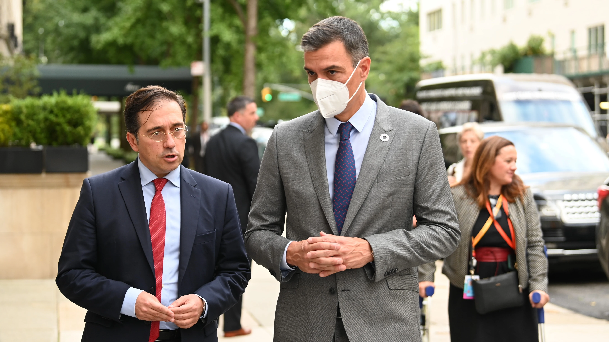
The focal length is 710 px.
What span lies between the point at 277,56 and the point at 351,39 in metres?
18.8

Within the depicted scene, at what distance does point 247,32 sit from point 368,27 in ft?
162

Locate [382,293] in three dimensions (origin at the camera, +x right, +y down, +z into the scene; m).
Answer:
(0.30, 0.48, 2.76)

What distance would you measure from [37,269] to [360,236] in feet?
22.4

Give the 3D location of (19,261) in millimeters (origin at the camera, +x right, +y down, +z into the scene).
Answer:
(-3407, 1078, 8476)

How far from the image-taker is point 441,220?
9.10 ft

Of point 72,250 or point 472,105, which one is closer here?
point 72,250

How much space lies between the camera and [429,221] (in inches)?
110

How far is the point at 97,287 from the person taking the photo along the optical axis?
2.72m

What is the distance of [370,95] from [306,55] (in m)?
0.41

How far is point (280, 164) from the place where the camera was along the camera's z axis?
2920 millimetres

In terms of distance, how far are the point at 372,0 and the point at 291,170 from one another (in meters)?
66.5

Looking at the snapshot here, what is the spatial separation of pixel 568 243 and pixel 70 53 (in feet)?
89.8

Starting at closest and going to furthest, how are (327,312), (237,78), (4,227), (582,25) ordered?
(327,312)
(4,227)
(237,78)
(582,25)

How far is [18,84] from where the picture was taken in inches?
563

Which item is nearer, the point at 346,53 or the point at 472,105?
the point at 346,53

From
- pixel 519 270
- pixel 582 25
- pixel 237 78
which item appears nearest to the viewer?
pixel 519 270

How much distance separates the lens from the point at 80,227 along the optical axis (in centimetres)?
276

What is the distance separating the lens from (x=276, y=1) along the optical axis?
21.7m

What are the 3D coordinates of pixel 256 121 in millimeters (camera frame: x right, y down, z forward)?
(-509, -517, 7473)

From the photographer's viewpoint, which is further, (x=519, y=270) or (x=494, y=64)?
(x=494, y=64)

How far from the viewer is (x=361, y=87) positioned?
287 centimetres

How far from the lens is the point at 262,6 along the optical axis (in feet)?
73.5
